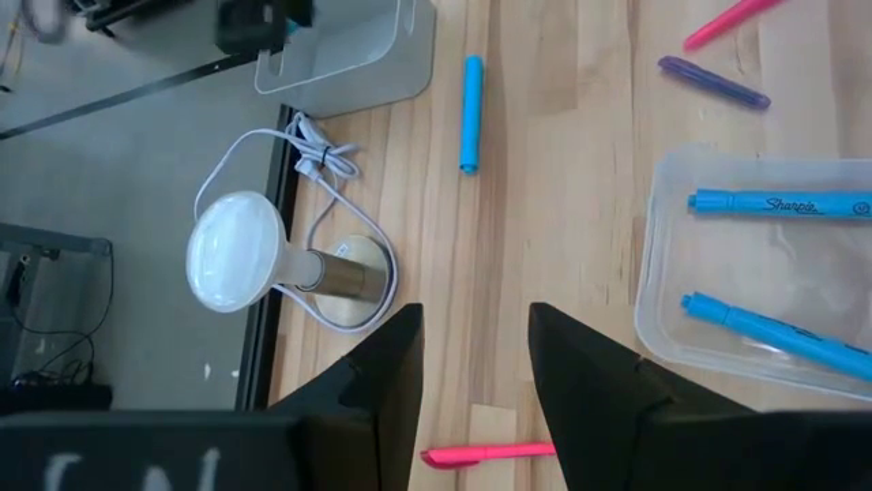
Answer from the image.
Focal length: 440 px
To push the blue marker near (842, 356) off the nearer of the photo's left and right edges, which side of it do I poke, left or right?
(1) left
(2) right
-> 1
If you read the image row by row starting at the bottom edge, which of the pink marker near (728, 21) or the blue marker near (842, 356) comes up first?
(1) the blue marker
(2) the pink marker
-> 1
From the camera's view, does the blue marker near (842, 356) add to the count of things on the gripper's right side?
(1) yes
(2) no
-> 1
